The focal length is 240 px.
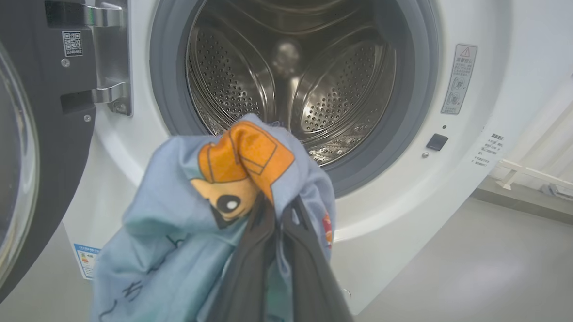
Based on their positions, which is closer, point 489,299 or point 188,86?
point 188,86

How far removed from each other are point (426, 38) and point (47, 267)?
72.9 centimetres

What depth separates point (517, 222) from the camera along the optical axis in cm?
121.2

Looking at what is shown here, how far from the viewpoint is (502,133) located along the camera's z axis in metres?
0.291

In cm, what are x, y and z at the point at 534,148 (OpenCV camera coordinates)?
(135.9, -6.7, 124.4)

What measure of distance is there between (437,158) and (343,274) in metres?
0.263

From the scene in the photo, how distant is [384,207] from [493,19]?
0.879 feet

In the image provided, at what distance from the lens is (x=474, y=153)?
307 millimetres

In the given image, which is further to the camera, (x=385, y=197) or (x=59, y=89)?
(x=385, y=197)

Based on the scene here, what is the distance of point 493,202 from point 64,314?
69.32 inches

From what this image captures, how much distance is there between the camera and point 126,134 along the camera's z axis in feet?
0.940

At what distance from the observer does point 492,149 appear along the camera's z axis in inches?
11.94

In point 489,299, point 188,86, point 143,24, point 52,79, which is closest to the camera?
point 52,79

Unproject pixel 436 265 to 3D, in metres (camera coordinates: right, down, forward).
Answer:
(0.510, 0.356, 0.810)

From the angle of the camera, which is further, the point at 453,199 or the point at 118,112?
the point at 453,199

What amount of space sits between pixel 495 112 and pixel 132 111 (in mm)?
429

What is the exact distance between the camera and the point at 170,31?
0.233 metres

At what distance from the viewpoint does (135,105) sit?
0.884 ft

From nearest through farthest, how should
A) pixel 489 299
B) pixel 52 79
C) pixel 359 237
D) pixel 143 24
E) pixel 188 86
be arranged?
pixel 52 79 → pixel 143 24 → pixel 188 86 → pixel 359 237 → pixel 489 299

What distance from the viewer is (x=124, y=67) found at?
0.240m

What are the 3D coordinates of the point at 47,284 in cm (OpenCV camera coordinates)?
(-44.6, 23.2, 42.5)

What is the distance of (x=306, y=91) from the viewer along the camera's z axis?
1.904 ft

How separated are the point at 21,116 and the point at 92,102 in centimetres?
6.9
